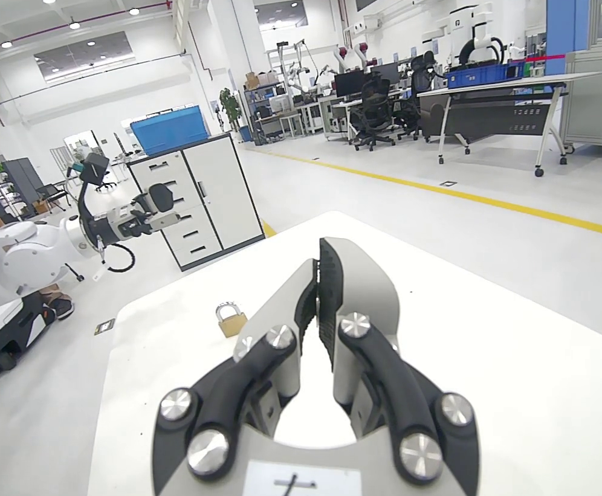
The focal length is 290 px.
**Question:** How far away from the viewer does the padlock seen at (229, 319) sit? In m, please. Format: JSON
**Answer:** {"answer_m": 0.475}

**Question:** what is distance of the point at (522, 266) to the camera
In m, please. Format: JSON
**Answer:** {"answer_m": 1.443}

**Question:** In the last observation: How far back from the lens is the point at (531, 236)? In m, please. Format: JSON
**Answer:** {"answer_m": 1.628}

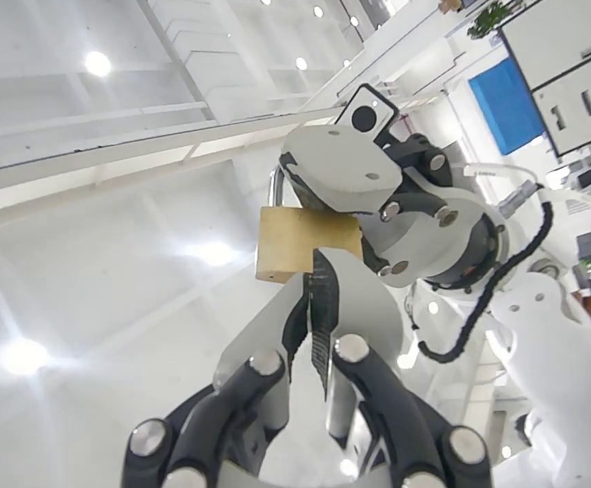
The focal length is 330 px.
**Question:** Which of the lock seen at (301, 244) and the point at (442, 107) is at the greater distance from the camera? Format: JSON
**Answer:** {"answer": "point at (442, 107)"}

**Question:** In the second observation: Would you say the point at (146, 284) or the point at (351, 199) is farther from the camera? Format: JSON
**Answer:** {"answer": "point at (146, 284)"}

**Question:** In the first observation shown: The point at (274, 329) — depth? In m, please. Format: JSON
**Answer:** {"answer_m": 0.089}

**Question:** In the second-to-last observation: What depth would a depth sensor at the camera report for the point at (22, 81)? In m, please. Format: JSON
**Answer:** {"answer_m": 5.688}

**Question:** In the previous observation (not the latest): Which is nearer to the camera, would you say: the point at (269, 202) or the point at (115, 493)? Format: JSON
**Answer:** {"answer": "point at (115, 493)"}

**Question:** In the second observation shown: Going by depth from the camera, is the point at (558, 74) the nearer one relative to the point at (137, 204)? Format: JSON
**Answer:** {"answer": true}

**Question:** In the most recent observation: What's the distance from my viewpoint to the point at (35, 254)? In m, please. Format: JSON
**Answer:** {"answer_m": 2.530}

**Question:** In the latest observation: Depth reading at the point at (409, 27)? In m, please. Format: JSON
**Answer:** {"answer_m": 4.957}

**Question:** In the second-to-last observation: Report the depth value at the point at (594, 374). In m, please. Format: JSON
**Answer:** {"answer_m": 0.267}

